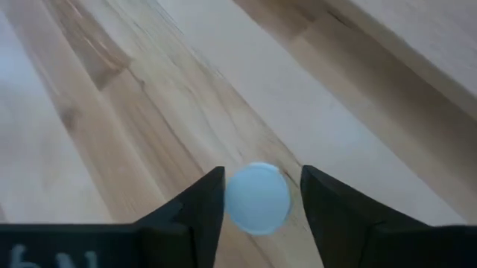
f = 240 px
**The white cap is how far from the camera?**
91 mm.

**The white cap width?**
24 mm.

